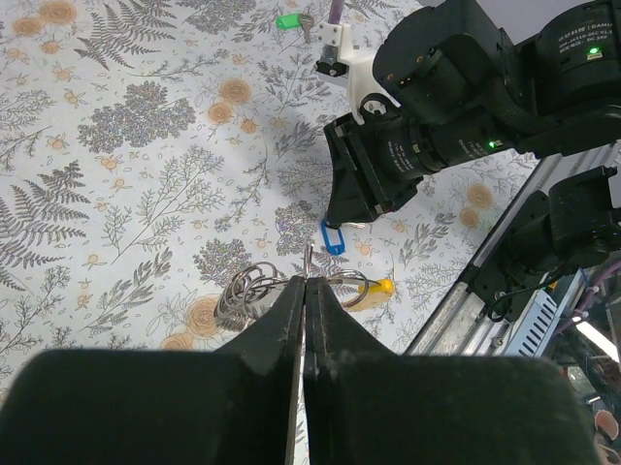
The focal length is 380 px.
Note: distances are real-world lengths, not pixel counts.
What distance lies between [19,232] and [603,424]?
678 millimetres

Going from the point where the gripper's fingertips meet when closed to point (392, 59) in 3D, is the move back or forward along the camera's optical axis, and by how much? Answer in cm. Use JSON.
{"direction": "forward", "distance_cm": 9.4}

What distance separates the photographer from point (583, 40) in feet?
0.727

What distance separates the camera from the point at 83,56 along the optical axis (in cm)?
45.2

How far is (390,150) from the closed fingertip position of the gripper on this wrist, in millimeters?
206

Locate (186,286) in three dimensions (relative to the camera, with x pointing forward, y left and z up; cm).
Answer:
(38.8, 13.0, -5.0)

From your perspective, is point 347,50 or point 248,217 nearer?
point 347,50

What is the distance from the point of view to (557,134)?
9.25 inches

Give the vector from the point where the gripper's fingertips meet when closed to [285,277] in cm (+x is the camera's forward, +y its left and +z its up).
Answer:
(26.6, 2.6, -2.5)

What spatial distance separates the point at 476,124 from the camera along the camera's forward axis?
25.7 centimetres

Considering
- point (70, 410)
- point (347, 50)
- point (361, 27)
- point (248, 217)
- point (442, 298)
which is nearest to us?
point (70, 410)

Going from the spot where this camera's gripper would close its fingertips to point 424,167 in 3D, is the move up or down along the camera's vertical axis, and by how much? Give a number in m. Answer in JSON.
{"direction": "up", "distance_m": 0.077}

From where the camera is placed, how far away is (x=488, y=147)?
0.270 metres

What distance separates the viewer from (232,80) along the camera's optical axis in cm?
48.9

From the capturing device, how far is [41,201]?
0.383 meters

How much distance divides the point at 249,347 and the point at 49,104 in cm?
47.9

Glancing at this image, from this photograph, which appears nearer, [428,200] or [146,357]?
[146,357]

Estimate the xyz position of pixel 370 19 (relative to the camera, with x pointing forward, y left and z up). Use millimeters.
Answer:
(592, -91, 345)

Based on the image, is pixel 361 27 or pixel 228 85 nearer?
pixel 228 85

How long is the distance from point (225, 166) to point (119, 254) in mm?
152

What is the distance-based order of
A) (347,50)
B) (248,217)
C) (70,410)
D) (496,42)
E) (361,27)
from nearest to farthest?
(70,410) < (496,42) < (347,50) < (248,217) < (361,27)

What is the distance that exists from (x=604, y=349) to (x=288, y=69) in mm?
556

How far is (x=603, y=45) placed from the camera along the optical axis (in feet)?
0.709

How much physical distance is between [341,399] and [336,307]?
7.5 cm

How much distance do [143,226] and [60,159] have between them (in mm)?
117

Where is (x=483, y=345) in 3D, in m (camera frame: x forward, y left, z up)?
(0.441, -0.201, -0.127)

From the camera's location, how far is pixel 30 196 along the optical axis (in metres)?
0.383
